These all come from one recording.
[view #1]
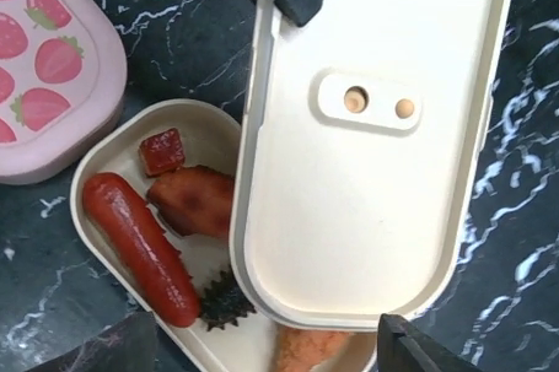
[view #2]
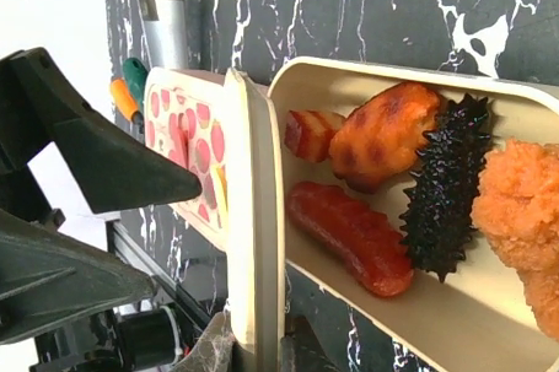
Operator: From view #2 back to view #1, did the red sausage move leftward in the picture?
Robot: yes
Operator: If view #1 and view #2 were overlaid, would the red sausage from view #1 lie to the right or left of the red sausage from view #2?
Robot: left
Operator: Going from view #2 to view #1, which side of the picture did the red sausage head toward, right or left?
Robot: left
